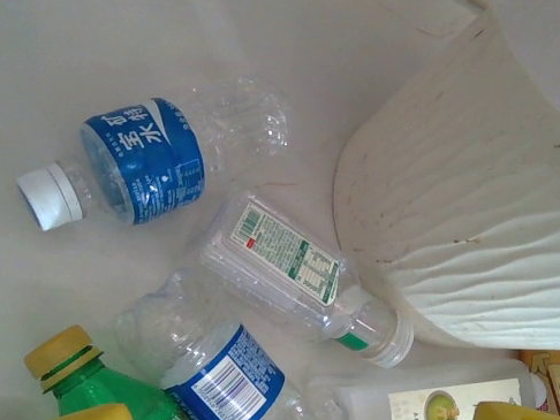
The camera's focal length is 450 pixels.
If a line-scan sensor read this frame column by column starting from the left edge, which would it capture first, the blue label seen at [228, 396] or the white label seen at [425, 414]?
The blue label.
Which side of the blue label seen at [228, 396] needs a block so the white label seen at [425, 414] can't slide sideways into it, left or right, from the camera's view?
Right.
